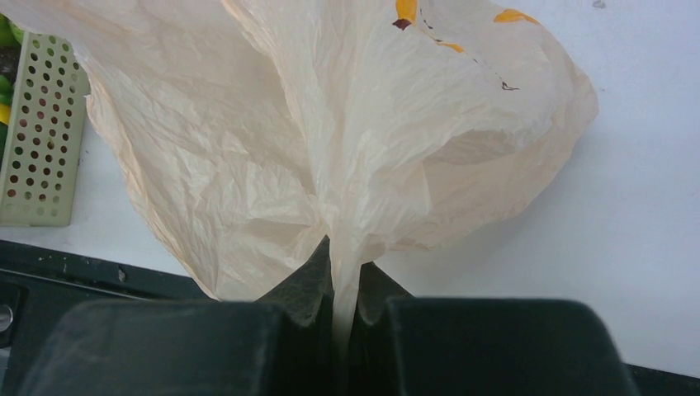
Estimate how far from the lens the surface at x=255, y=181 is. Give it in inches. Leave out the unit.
9.8

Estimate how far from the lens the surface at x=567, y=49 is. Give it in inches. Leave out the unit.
13.0

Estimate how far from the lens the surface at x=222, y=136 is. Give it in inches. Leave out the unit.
9.9

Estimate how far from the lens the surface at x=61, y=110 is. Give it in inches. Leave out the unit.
16.1

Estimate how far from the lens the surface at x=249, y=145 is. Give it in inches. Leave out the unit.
9.9

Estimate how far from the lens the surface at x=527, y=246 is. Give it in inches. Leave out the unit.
12.3

